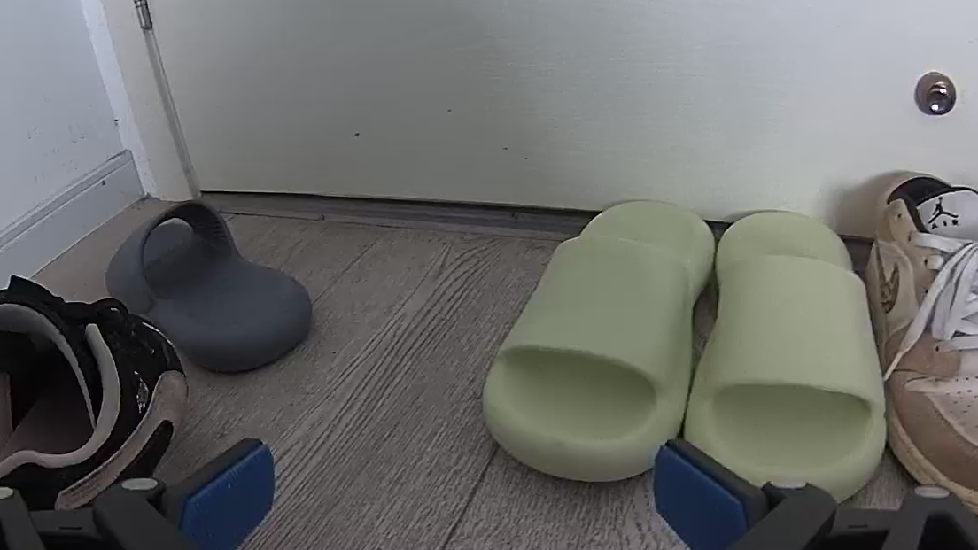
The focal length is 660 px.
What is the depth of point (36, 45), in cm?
60.3
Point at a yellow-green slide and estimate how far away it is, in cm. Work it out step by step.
Position in the image: (586, 390)
Endpoints: (517, 322), (692, 355)
Span in pixels = sqrt((692 - 517)**2 + (355 - 322)**2) = 178 px
True span ~ 10.0 cm
Distance from the camera = focal length * true span / span in pixels = 660 * 10.0 / 178 = 37.1 cm
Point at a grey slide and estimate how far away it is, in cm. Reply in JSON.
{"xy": [236, 313], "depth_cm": 46.9}
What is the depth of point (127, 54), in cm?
65.1
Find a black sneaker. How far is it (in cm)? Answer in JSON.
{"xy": [112, 382], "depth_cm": 20.7}
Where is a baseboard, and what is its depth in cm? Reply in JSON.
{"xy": [73, 213], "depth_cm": 68.2}
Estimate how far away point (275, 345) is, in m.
0.452
